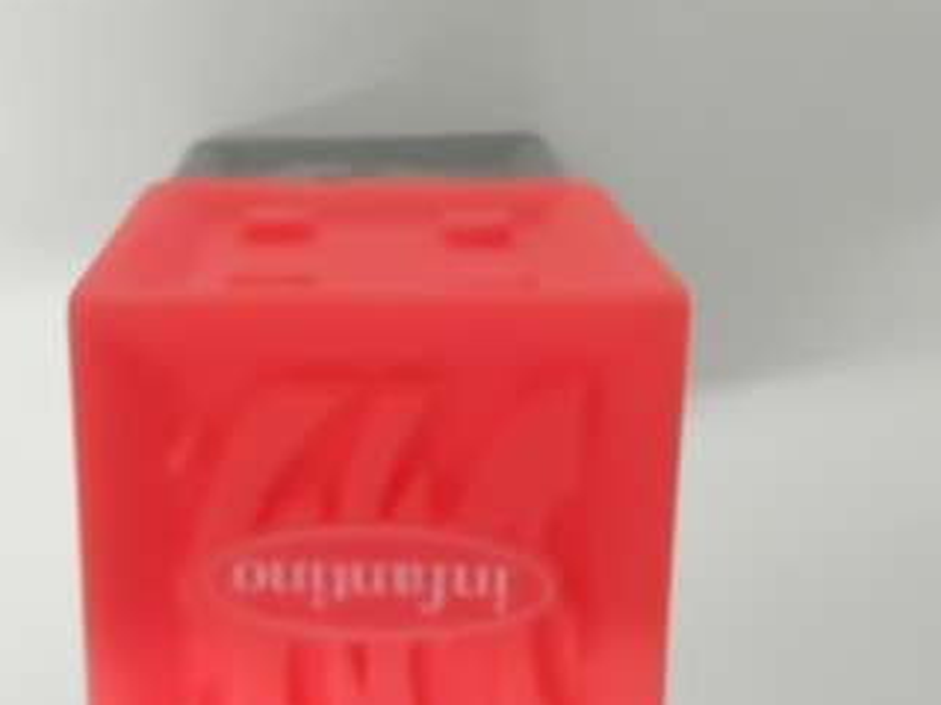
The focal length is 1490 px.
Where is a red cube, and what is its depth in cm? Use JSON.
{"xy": [382, 396], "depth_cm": 13.4}
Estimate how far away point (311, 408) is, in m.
0.134
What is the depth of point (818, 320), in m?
0.238
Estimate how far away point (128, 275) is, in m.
0.137
